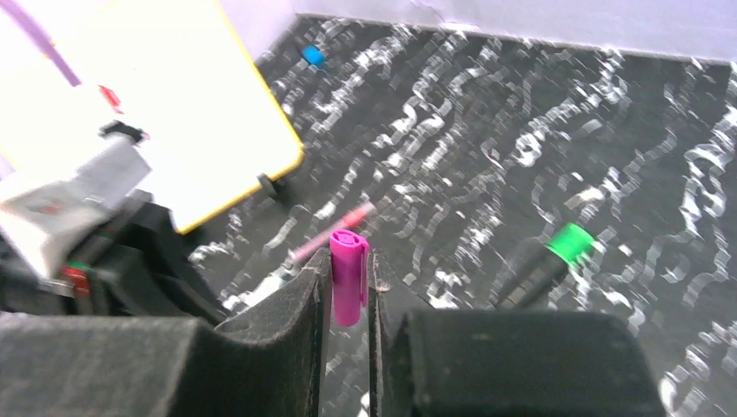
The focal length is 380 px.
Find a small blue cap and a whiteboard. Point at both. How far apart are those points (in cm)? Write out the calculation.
Small blue cap: at (313, 56), depth ≈ 67.3 cm
Whiteboard: at (157, 49), depth ≈ 46.5 cm
Difference across the image ≈ 18.1 cm
Depth difference = 67.3 - 46.5 = 20.8 cm
Straight-line distance = √(difference across the image² + depth difference²) = √(18.1² + 20.8²) = 27.6 cm
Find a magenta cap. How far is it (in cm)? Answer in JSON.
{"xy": [348, 245], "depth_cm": 13.7}
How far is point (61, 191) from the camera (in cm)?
15.2
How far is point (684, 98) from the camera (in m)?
0.400
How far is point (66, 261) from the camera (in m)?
0.185
